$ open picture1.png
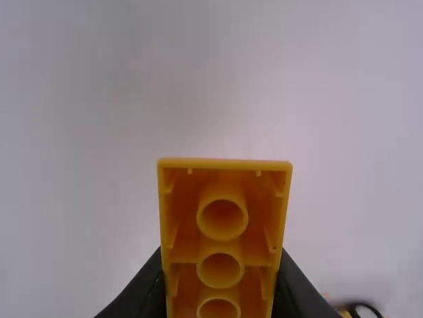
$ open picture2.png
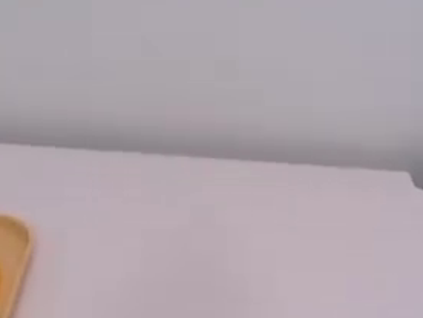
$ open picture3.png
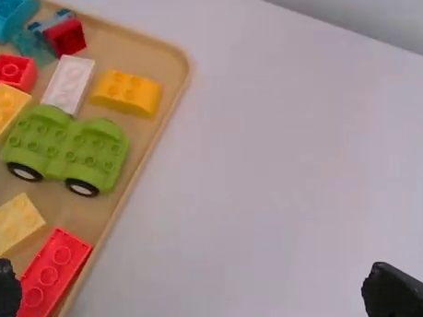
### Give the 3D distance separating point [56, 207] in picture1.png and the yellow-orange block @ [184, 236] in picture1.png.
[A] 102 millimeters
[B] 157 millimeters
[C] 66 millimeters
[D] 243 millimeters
B

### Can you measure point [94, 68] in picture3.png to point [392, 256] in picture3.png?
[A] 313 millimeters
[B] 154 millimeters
A

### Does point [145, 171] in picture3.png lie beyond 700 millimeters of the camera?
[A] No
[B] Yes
A

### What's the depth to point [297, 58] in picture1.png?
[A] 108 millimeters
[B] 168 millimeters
B

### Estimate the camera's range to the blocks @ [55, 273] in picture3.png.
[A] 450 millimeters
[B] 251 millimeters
B

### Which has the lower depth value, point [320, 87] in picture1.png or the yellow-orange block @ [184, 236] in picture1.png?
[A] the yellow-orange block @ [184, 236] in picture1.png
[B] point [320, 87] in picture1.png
A

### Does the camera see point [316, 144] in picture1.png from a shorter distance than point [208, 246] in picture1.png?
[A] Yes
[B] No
B

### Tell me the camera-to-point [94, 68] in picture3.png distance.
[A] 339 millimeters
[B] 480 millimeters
A

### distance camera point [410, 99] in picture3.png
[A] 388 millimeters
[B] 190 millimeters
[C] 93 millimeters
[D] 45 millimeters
A

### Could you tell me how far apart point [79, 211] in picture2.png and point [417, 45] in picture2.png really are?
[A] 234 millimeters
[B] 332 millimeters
B

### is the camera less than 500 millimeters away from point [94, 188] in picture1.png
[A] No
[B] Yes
B

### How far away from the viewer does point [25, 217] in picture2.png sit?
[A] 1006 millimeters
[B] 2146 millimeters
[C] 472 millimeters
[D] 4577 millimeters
C

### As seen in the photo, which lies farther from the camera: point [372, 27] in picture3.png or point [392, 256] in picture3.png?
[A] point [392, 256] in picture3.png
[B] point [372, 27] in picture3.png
B

